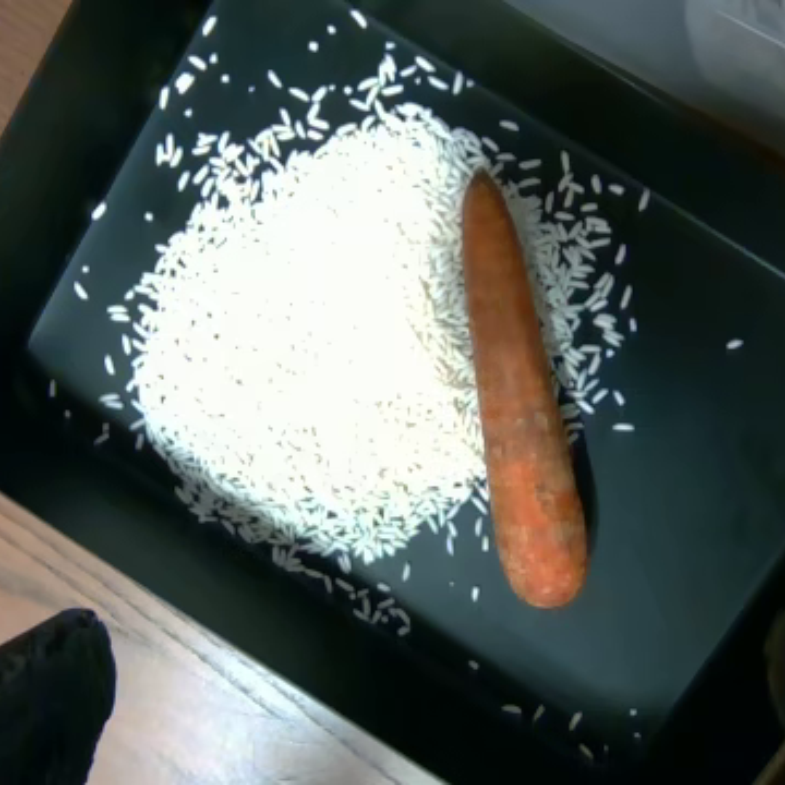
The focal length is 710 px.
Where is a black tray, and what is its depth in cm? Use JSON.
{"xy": [781, 489], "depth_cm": 22.2}
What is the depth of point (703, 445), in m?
0.222
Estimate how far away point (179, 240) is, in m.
0.231
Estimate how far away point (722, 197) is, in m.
0.202
